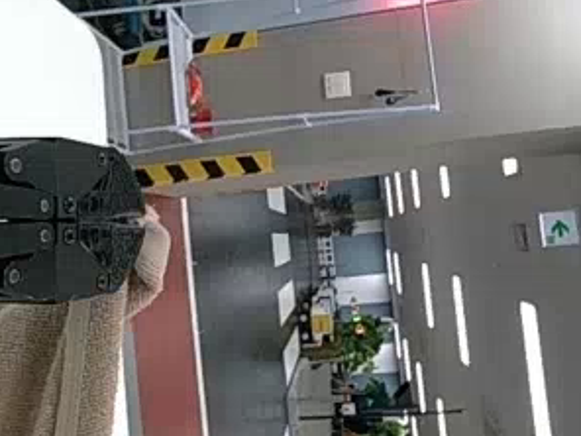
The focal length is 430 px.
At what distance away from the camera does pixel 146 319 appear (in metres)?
2.355

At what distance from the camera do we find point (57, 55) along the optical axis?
1.658 ft

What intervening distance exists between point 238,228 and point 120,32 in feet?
8.824

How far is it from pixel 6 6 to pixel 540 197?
3.705m

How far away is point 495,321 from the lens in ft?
15.441

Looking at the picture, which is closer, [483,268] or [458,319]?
[483,268]

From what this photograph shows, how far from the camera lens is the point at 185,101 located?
1.882 meters

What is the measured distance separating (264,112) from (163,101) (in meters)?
0.525

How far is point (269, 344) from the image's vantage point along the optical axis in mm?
5631

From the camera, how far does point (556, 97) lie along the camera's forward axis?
191.2 centimetres

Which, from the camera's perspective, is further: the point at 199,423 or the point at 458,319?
the point at 458,319

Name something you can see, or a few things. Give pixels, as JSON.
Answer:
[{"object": "towel", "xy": [18, 380]}]

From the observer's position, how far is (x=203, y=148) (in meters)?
2.098

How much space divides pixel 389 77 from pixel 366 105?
0.170m

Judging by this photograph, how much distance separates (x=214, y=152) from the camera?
6.903 feet

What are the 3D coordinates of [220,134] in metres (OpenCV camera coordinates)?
(-0.337, -0.403, 2.054)

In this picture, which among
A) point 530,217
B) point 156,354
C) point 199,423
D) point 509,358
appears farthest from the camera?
point 509,358

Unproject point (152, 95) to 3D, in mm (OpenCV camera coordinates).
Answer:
(-709, -629, 2169)
